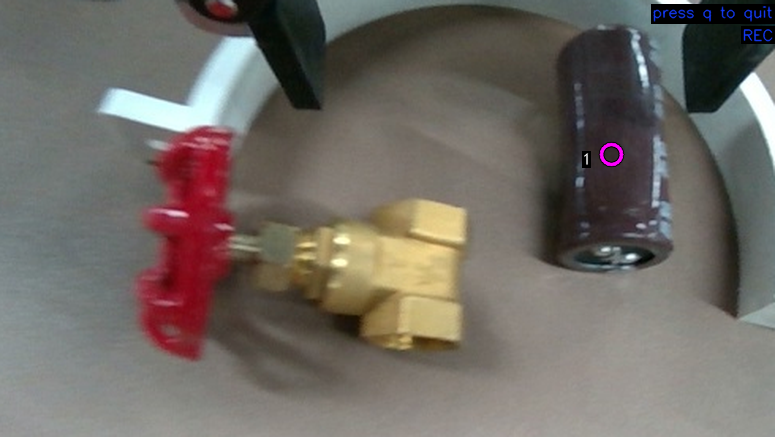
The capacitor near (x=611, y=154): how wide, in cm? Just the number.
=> 2.6
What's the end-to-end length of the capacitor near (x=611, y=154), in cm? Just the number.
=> 6.5
